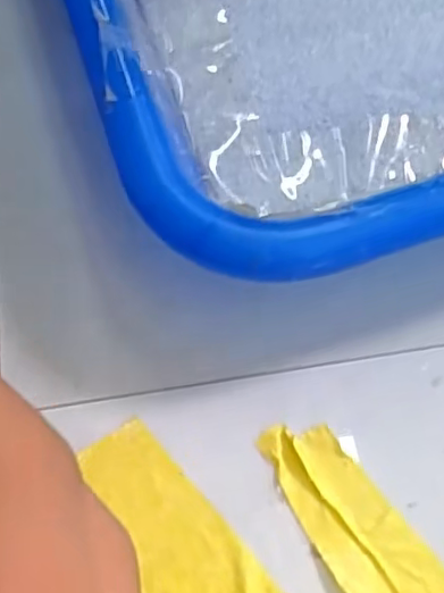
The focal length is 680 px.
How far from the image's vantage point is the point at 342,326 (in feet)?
0.460

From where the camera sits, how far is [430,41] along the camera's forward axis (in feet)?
0.535

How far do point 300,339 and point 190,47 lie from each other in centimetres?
7.6

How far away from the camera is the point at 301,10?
6.50 inches

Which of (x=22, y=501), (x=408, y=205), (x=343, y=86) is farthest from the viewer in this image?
(x=343, y=86)

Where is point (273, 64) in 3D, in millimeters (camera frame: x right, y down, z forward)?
(12, -56, 161)

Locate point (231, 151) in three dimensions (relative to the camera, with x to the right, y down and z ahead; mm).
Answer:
(2, -32, 148)

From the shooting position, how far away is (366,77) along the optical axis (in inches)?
6.19

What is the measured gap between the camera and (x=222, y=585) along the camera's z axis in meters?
0.125

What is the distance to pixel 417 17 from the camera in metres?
0.166

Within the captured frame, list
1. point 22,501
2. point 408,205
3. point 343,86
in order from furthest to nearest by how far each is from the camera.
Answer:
point 343,86
point 408,205
point 22,501

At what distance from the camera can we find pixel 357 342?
14.2 centimetres

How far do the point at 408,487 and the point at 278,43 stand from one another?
105 mm

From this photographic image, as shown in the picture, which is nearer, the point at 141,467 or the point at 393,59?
the point at 141,467

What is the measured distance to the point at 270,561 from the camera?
0.127 meters

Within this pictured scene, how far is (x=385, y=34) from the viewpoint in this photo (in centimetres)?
16.1

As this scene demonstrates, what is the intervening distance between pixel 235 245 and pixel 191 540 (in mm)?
54

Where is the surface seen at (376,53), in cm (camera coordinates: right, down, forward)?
(3.7, -5.8, 16.0)

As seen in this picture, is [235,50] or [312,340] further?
[235,50]

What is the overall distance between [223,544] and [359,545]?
2.5cm

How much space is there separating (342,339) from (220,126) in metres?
0.054

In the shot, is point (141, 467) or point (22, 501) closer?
point (22, 501)
